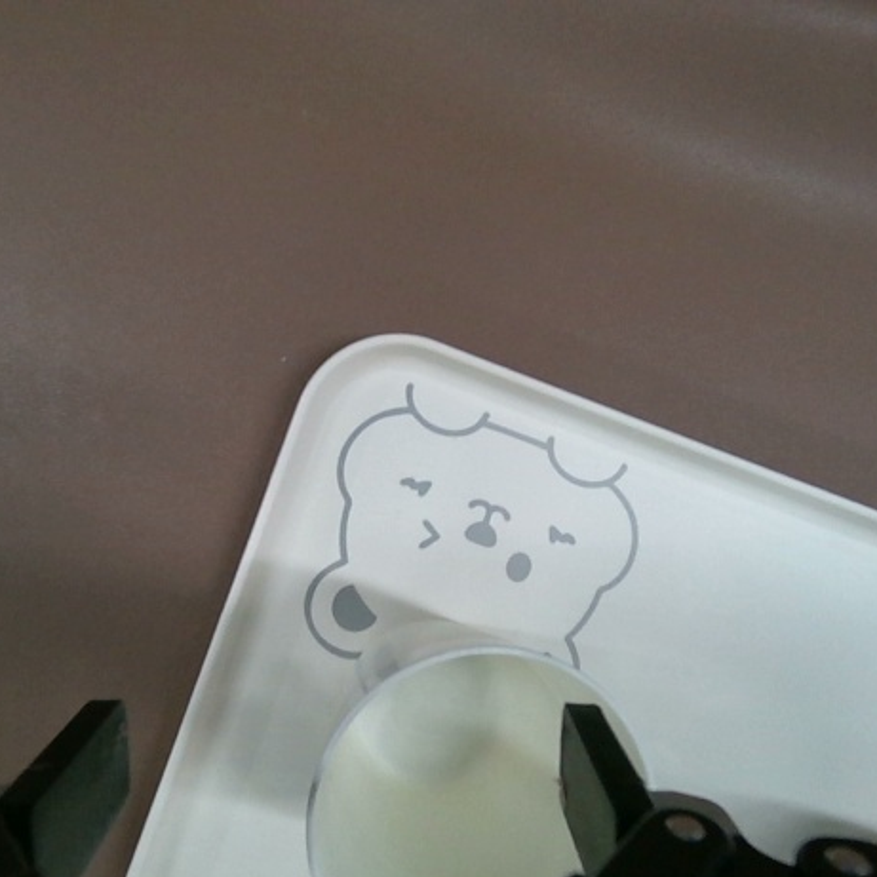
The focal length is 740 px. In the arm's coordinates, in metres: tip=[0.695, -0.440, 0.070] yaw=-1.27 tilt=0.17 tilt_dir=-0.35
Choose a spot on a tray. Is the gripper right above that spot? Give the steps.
Tray: at (788, 642)
Spot straight below the gripper: (335, 668)
Gap right in the image ≈ 0.155 m
Gap up in the image ≈ 0.003 m
Image right, in the arm's axes = (cos(yaw), sin(yaw)) = (cos(-1.27), sin(-1.27)) = (0.296, -0.955)
Image up, in the arm's axes = (-sin(yaw), cos(yaw)) = (0.955, 0.296)
Move = gap right · image right + gap up · image up = 0.155 · (0.296, -0.955) + 0.003 · (0.955, 0.296) = (0.049, -0.147) m
Target = tip + move = (0.695, -0.440) + (0.049, -0.147) = (0.744, -0.587) m
Length of the move = √(0.049² + (-0.147)²) = 0.155 m
Lined up (within 0.02 m)? 0.155 ≥ 0.02, so no
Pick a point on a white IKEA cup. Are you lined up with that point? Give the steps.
White IKEA cup: at (436, 788)
Spot straight below the gripper: (335, 668)
Gap right in the image ≈ 0.032 m
Gap up in the image ≈ -0.039 m
Image right, in the arm's axes = (cos(yaw), sin(yaw)) = (cos(-1.27), sin(-1.27)) = (0.296, -0.955)
Image up, in the arm's axes = (-sin(yaw), cos(yaw)) = (0.955, 0.296)
Move = gap right · image right + gap up · image up = 0.032 · (0.296, -0.955) + (-0.039) · (0.955, 0.296) = (-0.028, -0.042) m
Target = tip + move = (0.695, -0.440) + (-0.028, -0.042) = (0.667, -0.482) m
Length of the move = √((-0.028)² + (-0.042)²) = 0.050 m
Lined up (within 0.02 m)? 0.050 ≥ 0.02, so no
